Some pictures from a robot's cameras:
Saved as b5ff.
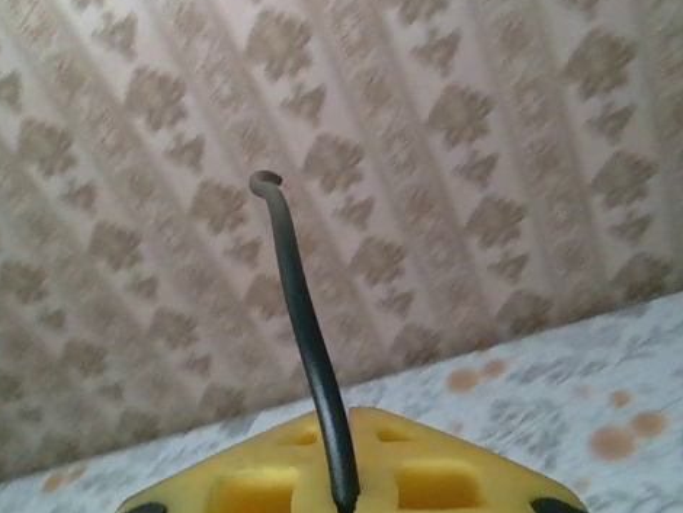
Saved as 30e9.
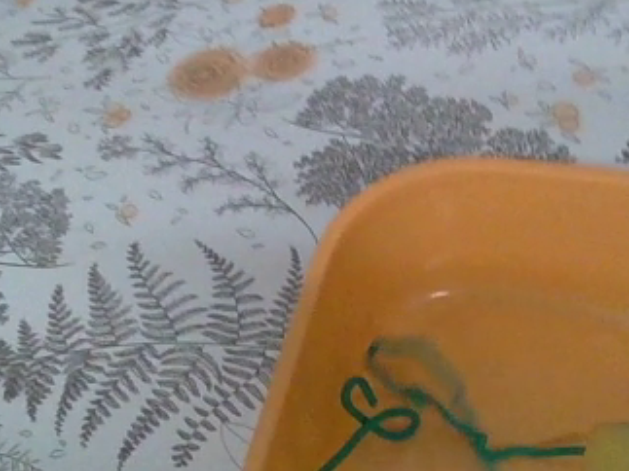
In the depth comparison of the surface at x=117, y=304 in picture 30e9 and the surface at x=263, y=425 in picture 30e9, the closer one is the surface at x=263, y=425 in picture 30e9.
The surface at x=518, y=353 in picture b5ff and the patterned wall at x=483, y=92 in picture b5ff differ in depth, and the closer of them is the patterned wall at x=483, y=92 in picture b5ff.
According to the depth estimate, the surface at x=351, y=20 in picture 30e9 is 41cm from the camera.
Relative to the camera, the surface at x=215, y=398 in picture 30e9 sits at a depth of 29cm.
